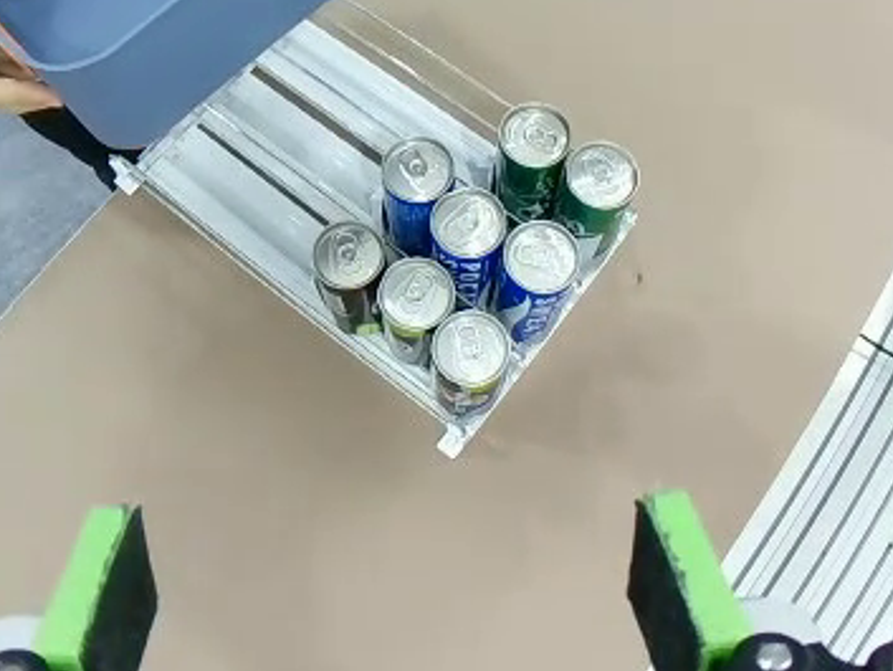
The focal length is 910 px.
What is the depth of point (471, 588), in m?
0.652
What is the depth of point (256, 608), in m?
0.651
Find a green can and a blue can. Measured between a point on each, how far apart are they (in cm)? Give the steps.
Green can: pixel (532, 137), depth ≈ 62.9 cm
Blue can: pixel (471, 224), depth ≈ 60.7 cm
Gap across the image ≈ 7.5 cm
Depth gap = 62.9 − 60.7 = 2.2 cm
Total distance = √(gap across the image² + depth gap²) = √(7.5² + 2.2²) = 7.8 cm
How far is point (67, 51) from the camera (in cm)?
54.3
